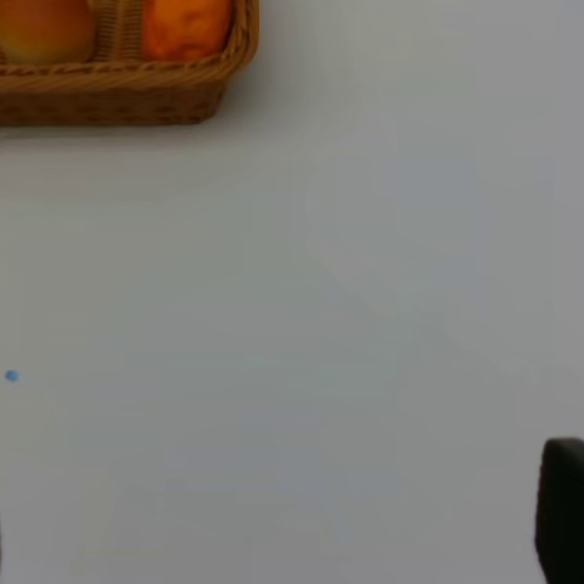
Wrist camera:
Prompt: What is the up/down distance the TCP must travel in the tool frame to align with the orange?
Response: 5.5 cm up

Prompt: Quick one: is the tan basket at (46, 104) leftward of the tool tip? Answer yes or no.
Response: Yes

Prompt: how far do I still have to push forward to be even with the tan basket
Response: 37.0 cm

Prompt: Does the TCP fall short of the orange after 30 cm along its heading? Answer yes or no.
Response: Yes

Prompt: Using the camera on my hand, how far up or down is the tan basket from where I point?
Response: 1.0 cm up

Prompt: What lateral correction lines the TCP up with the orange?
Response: 3.7 cm left

